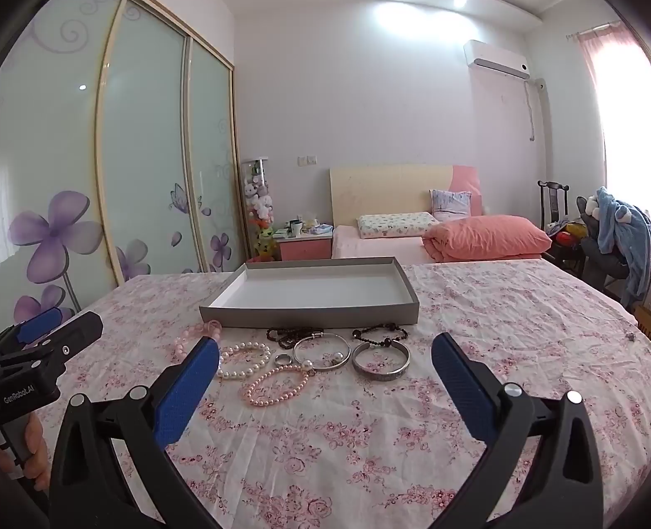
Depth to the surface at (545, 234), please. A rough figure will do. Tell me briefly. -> It's about 1046 millimeters away.
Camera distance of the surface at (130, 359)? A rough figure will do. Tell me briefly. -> Somewhere near 277 millimeters.
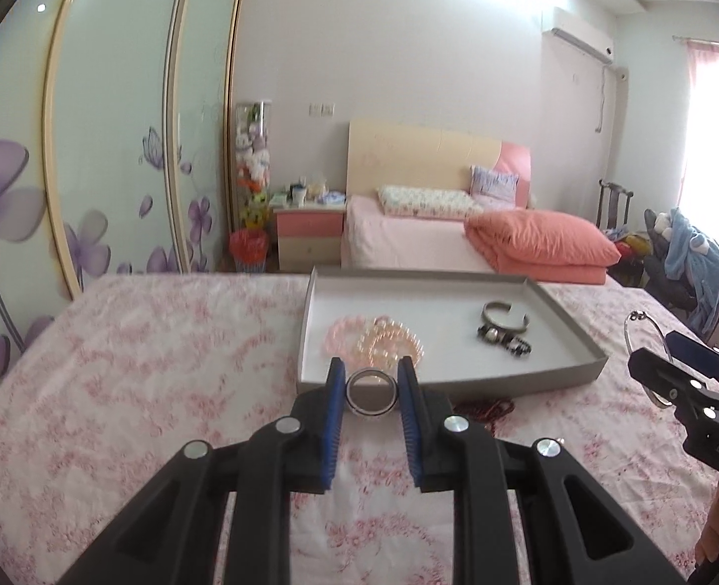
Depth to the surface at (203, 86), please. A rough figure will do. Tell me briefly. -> It's about 1336 millimeters away.
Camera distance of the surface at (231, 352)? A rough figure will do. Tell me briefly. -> Somewhere near 299 millimeters.
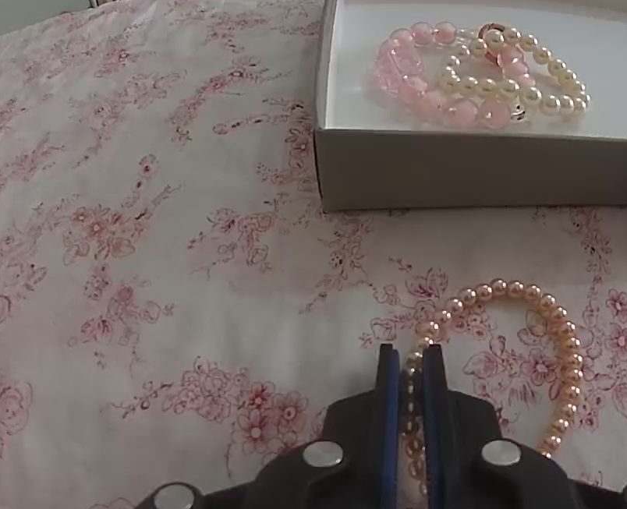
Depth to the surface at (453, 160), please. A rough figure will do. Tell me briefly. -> It's about 142 millimeters away.
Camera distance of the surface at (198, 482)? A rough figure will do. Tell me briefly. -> Somewhere near 115 millimeters.
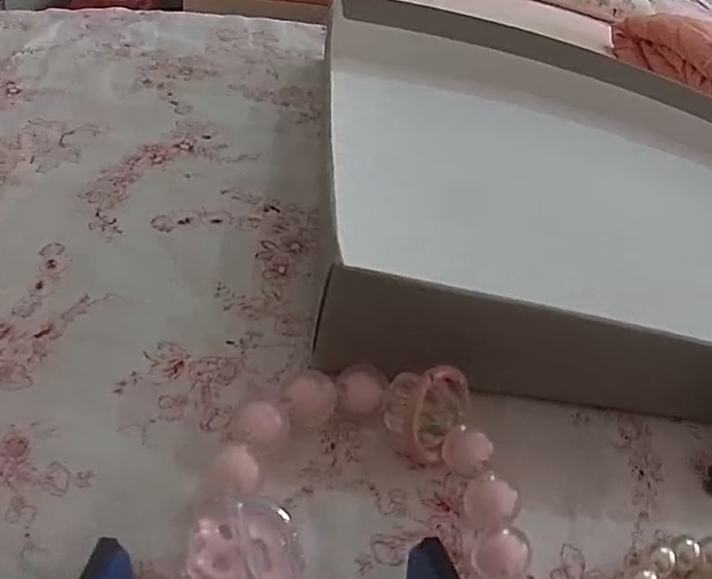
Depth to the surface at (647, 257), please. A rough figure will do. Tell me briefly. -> It's about 233 millimeters away.
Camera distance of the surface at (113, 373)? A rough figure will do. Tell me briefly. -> Somewhere near 148 millimeters.
